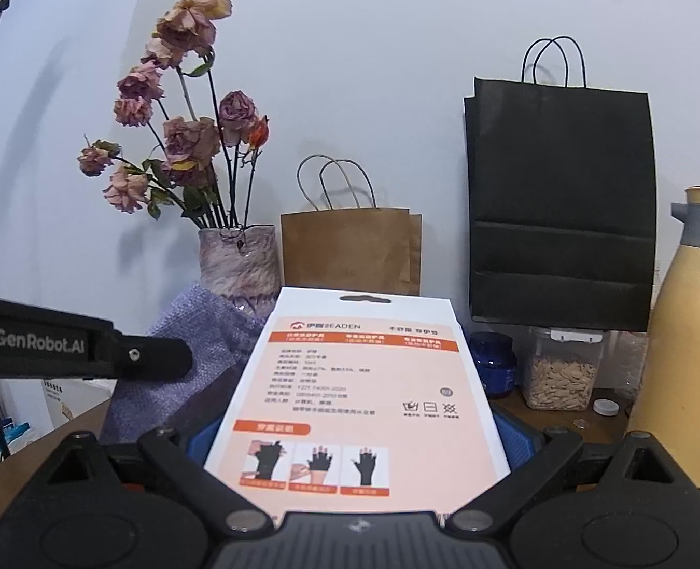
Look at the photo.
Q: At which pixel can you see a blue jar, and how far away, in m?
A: 493,361, 0.508 m
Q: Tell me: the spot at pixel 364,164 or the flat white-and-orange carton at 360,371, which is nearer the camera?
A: The flat white-and-orange carton at 360,371.
